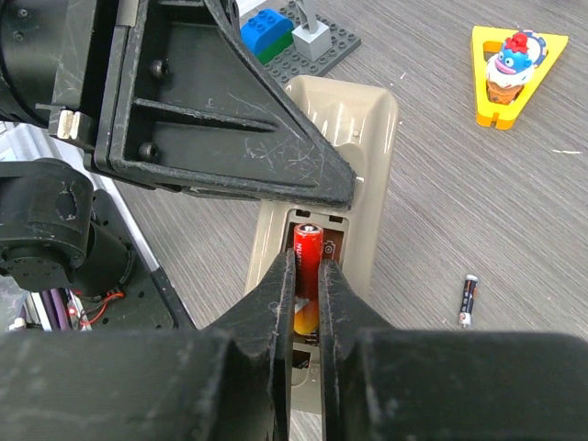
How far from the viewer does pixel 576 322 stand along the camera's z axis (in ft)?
0.969

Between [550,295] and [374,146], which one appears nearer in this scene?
[374,146]

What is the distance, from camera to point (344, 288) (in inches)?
4.26

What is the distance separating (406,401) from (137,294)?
39.2 cm

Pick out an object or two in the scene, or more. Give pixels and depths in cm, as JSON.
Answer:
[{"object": "red-orange cylindrical battery", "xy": [307, 265], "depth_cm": 13.6}]

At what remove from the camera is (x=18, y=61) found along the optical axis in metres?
0.150

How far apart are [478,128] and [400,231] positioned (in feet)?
0.459

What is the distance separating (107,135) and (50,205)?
19.6 cm

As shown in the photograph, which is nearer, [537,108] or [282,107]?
[282,107]

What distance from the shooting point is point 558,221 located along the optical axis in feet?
1.090

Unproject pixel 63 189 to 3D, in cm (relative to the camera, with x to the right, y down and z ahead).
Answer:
(-17.0, -2.3, 30.2)

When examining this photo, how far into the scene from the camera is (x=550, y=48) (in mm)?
396

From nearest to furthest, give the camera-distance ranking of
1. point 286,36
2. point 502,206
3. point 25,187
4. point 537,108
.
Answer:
point 25,187 → point 502,206 → point 537,108 → point 286,36

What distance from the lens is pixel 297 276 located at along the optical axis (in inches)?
5.33

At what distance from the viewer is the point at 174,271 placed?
399 mm

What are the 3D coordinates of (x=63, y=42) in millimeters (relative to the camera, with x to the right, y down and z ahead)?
(-77, -59, 136)

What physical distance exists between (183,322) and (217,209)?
11.9 centimetres

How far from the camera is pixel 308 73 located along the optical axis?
465 millimetres
